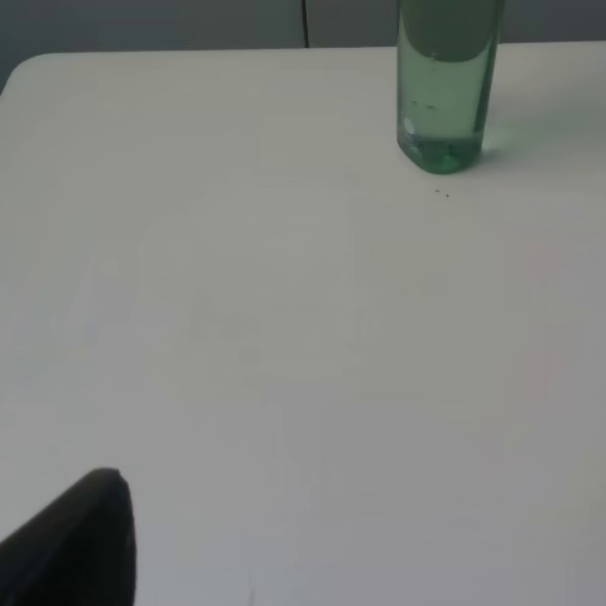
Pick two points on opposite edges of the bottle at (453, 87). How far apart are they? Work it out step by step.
Actual size ≈ 6.3 cm
Endpoints: (397, 87), (490, 87)
Apparent size = 490 - 397 = 93 px
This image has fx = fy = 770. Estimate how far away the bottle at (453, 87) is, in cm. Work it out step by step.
Depth = focal length · actual size / apparent size = 770 · 6.3 / 93 = 52.2 cm
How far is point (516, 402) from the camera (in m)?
0.438
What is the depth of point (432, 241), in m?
0.522
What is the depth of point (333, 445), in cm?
42.2
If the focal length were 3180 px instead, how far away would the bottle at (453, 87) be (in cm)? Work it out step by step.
Depth = focal length · actual size / apparent size = 3180 · 6.3 / 93 = 215.4 cm
